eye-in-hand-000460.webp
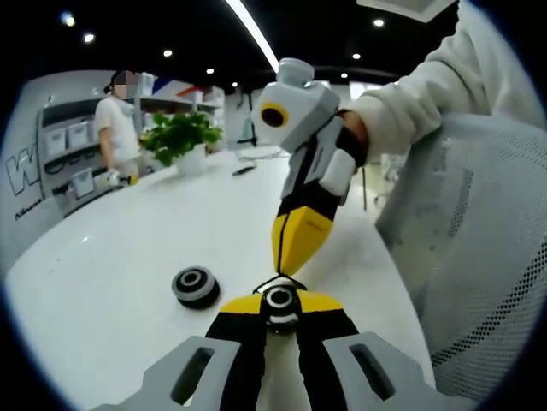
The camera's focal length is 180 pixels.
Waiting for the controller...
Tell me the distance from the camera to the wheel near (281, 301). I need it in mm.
122 millimetres
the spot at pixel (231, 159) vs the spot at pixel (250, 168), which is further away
The spot at pixel (231, 159)
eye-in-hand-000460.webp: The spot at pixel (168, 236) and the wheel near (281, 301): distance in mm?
222 millimetres
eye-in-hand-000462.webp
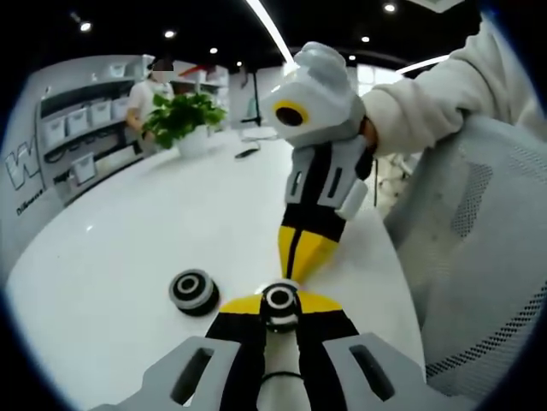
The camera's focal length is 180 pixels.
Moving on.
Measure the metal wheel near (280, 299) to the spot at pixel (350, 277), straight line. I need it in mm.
73 millimetres
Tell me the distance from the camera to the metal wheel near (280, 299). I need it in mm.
127 millimetres
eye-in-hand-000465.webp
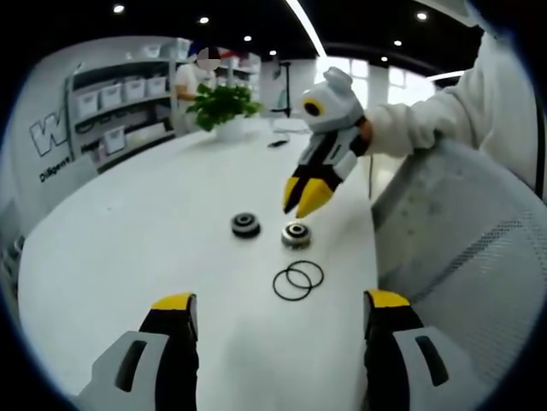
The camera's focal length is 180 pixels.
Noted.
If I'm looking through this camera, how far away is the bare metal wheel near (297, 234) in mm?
239 millimetres
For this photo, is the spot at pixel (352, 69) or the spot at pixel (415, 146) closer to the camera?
The spot at pixel (415, 146)
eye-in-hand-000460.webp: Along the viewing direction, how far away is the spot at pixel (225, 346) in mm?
53 millimetres
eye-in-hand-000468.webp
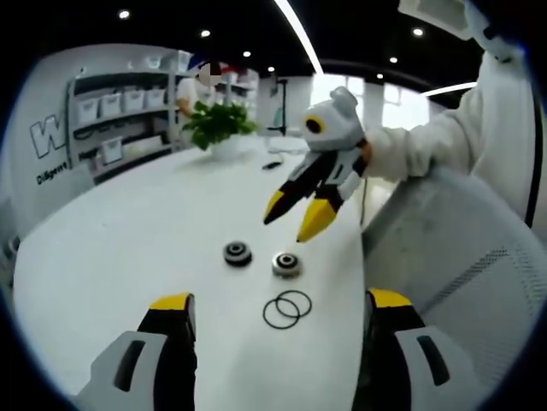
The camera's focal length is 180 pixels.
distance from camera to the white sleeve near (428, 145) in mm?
212 millimetres
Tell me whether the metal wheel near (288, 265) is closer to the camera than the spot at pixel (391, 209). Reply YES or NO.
YES
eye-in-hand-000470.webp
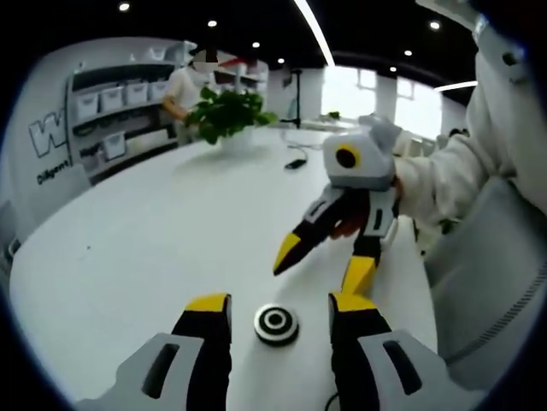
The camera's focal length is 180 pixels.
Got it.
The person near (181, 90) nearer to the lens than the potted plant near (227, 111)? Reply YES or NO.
NO
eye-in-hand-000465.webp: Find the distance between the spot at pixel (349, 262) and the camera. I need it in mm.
220 millimetres
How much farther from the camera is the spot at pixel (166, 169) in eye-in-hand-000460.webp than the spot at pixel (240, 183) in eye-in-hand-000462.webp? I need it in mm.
737 millimetres
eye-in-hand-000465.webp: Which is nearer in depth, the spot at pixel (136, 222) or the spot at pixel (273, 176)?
The spot at pixel (136, 222)
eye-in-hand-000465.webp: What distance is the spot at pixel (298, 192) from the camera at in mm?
233 millimetres
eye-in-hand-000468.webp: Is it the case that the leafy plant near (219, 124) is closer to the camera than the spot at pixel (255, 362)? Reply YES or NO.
NO
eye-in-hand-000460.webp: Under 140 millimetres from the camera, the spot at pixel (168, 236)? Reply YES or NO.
NO
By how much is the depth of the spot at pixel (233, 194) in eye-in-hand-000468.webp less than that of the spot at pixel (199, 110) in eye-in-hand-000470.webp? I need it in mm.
87 millimetres
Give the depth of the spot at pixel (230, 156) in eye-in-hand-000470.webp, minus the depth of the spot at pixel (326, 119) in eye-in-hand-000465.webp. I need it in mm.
534 millimetres
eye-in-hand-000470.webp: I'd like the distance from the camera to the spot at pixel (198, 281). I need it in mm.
204 millimetres
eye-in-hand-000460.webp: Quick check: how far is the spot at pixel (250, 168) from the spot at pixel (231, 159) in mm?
501 millimetres
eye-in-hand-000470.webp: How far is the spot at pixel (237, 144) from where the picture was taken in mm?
698 millimetres
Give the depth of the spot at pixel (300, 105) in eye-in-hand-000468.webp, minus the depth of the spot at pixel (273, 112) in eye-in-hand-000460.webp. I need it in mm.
4579 millimetres
